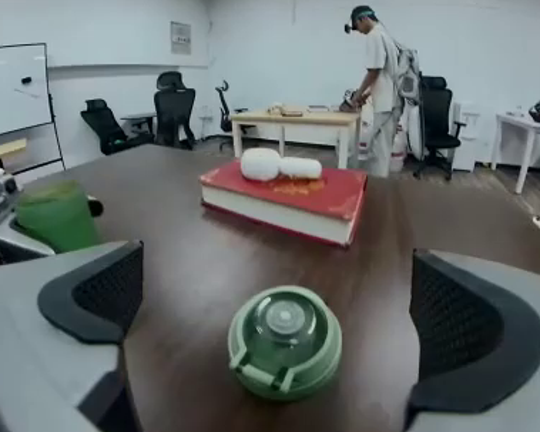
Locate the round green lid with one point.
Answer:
[285, 345]

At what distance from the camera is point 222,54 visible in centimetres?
320.3

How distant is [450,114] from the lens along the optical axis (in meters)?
2.075

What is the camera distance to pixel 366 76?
4.138 feet

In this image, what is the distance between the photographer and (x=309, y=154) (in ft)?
10.136

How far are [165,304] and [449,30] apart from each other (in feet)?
11.562

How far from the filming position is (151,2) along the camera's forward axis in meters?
1.983

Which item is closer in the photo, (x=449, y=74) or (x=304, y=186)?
(x=304, y=186)

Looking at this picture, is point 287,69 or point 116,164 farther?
point 287,69

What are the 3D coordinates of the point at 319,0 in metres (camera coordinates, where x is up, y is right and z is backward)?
(2.997, 0.736, -2.021)

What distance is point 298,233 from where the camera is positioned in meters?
0.324

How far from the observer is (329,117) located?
1350 mm

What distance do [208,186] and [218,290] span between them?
192 millimetres

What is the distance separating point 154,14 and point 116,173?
355.9cm

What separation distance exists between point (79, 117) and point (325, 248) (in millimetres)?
3324

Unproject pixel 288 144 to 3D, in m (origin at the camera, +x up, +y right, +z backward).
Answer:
(1.215, 0.322, -3.559)

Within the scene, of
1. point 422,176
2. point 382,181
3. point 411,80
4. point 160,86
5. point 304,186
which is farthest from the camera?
point 422,176

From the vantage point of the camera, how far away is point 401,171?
2.342 m
